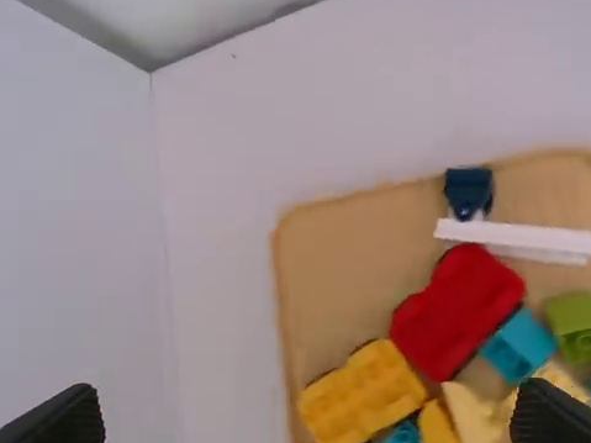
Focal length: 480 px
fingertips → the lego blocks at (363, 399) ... 28 cm.
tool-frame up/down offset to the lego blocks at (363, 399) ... Down: 20 cm.
